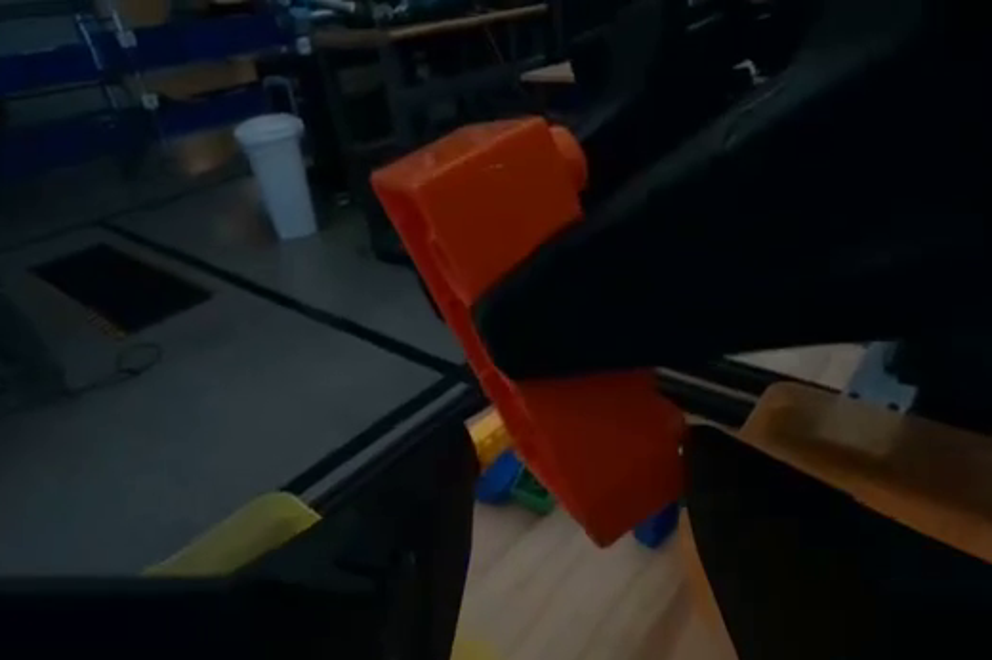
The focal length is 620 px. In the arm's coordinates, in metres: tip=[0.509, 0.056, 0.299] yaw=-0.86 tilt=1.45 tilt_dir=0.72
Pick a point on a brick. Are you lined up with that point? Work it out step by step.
Brick: at (485, 210)
Going straight down, the gripper lands at: (586, 456)
Gap right in the picture ≈ -0.014 m
Gap up in the picture ≈ -0.004 m
Picture right, in the arm's axes = (cos(yaw), sin(yaw)) = (cos(-0.86), sin(-0.86)) = (0.652, -0.758)
Picture up, in the arm's axes = (-sin(yaw), cos(yaw)) = (0.758, 0.652)
Move = gap right × picture right + gap up × picture up = -0.014 × (0.652, -0.758) + (-0.004) × (0.758, 0.652) = (-0.012, 0.008) m
Goal = tip + move = (0.509, 0.056) + (-0.012, 0.008) = (0.497, 0.064) m
Distance to move = √((-0.012)² + 0.008²) = 0.014 m
Lined up (within 0.02 m)? 0.014 < 0.02, so yes
